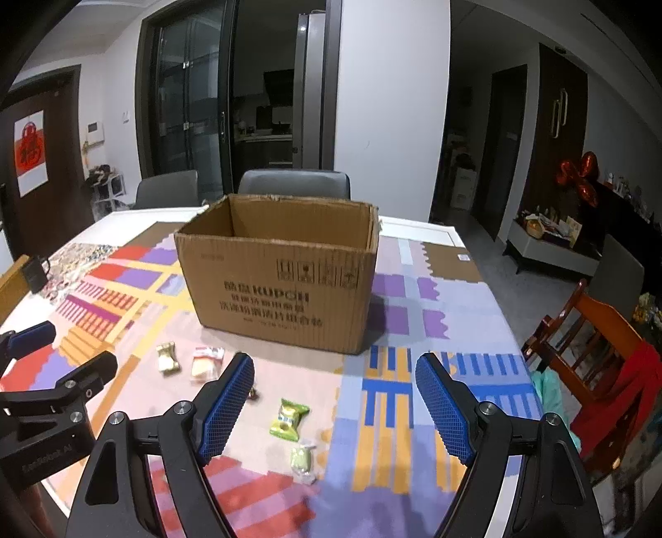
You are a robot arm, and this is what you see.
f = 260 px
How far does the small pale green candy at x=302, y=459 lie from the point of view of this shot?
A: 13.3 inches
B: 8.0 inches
B

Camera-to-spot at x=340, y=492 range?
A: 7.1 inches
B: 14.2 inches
A

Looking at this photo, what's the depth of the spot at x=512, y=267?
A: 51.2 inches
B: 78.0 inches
B

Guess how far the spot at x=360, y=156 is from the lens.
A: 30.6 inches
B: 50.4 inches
B

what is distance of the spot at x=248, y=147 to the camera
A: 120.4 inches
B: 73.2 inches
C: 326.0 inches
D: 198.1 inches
A

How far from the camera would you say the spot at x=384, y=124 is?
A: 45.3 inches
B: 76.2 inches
A

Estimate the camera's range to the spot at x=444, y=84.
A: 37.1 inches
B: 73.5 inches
A

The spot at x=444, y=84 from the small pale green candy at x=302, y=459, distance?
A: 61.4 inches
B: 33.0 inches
A

